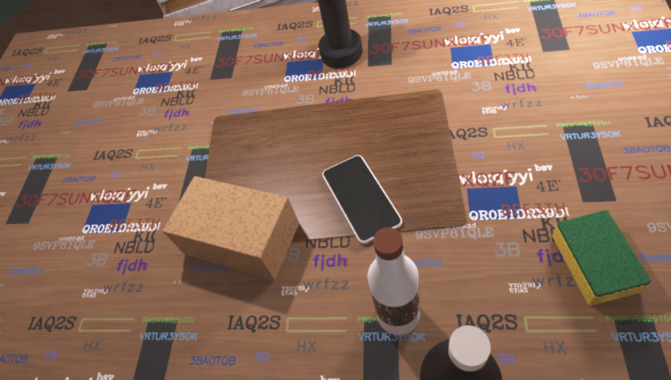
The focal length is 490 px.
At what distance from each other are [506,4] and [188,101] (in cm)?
68.4

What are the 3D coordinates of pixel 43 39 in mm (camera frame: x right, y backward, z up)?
(-716, -1196, 369)

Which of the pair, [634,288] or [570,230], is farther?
[570,230]

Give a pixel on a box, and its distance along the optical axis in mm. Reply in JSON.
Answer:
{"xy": [233, 226], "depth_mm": 715}

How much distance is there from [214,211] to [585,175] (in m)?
0.58

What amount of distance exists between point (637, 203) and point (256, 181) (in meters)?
0.60

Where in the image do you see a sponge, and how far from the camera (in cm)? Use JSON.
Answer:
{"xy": [600, 258], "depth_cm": 65.2}

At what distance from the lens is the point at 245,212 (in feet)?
2.38

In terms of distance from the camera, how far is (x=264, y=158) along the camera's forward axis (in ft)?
2.89

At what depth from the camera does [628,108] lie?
821 mm

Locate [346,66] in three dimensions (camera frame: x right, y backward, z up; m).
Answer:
(0.021, -0.974, 0.246)

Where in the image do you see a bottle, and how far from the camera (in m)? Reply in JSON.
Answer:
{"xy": [394, 283], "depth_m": 0.545}

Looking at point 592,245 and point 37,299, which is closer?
point 592,245

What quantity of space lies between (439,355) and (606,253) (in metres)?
0.35

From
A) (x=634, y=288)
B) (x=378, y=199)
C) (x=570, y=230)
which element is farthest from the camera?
(x=378, y=199)

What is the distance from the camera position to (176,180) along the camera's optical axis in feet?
2.91

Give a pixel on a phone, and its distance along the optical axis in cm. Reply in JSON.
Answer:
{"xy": [361, 198], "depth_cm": 79.4}

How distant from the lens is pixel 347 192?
804mm

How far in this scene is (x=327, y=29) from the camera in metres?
0.93

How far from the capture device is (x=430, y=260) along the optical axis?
729 millimetres

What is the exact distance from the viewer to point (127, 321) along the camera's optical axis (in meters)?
0.75
